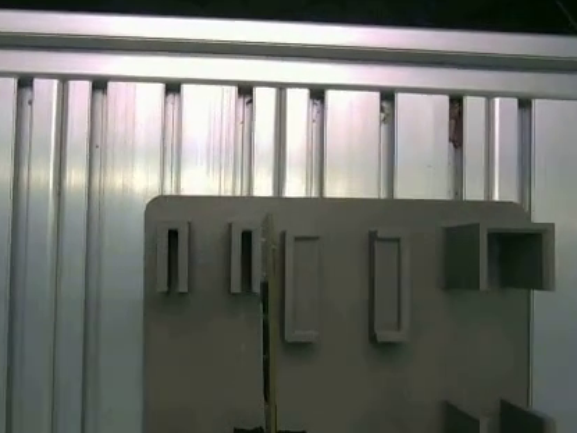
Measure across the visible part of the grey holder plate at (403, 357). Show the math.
Physical span ≈ 20.7 cm
Edge pixels: (145, 357), (527, 363)
Span in the image = √((527 - 145)² + (363 - 357)²) = 382 px
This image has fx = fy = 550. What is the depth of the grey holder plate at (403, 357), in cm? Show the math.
Distance from the camera = focal length · physical span / span in the image = 550 · 20.7 / 382 = 29.8 cm
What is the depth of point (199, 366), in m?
0.289
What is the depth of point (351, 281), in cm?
29.4
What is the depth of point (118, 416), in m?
0.293
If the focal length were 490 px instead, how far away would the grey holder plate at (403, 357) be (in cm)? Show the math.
Distance from the camera = focal length · physical span / span in the image = 490 · 20.7 / 382 = 26.6 cm
